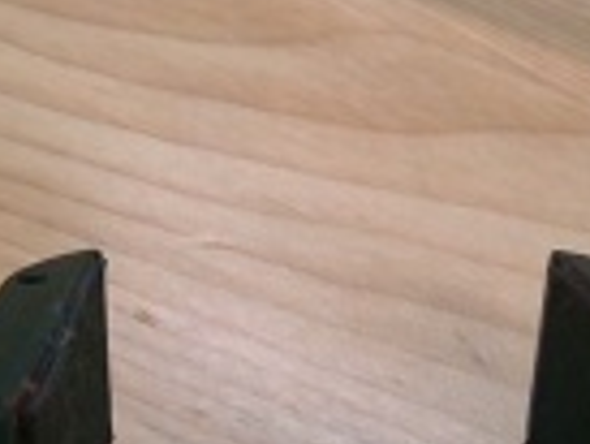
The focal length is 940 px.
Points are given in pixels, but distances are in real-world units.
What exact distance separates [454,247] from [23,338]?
0.079 m

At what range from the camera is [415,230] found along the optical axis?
144 mm

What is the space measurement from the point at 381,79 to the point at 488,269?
0.042 m

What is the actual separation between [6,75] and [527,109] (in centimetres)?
8.9

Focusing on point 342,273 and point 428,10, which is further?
point 428,10

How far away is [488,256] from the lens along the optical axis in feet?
0.465

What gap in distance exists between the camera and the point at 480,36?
0.561 ft

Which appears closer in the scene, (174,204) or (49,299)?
(49,299)

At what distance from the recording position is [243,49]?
0.549 feet

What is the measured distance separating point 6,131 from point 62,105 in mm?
10

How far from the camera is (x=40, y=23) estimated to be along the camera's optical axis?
6.71 inches

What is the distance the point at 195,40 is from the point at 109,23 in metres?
0.016

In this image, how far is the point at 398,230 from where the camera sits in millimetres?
144

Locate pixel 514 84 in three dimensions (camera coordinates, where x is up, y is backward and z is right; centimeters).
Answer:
(2.3, -16.4, 3.7)

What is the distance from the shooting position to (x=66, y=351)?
0.080 meters

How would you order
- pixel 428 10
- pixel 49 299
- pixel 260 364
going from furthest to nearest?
pixel 428 10 → pixel 260 364 → pixel 49 299

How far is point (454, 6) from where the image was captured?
0.577 feet

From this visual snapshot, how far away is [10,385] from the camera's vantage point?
0.071 metres

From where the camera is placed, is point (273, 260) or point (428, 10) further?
point (428, 10)

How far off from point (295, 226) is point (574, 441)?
0.062 meters

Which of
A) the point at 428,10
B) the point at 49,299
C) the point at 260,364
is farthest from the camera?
the point at 428,10

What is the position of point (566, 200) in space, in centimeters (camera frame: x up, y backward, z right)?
(0.3, -14.9, 4.2)

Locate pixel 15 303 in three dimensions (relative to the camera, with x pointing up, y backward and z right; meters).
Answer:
(-0.008, -0.087, -0.027)
